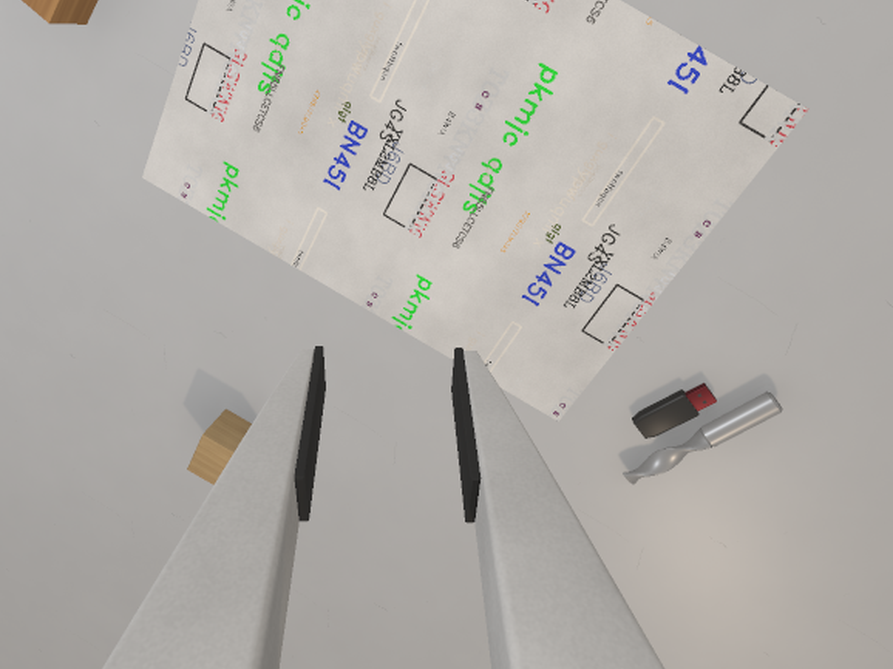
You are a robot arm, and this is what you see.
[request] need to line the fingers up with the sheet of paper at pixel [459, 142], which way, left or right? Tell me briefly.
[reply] Should be right.
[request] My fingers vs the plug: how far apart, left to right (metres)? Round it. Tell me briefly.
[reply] Probably 0.16 m right.
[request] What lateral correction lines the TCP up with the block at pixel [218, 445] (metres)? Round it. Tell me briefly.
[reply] My estimate is 0.11 m left.
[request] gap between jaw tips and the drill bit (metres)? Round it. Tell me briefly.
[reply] approx 0.27 m
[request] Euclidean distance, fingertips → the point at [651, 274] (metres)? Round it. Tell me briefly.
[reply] I estimate 0.23 m.
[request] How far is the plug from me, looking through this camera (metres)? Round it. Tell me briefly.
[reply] Maybe 0.37 m.
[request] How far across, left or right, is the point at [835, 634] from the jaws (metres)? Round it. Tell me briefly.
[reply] About 0.28 m right.
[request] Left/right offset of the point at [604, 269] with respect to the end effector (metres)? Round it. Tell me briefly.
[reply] From here, 0.12 m right.
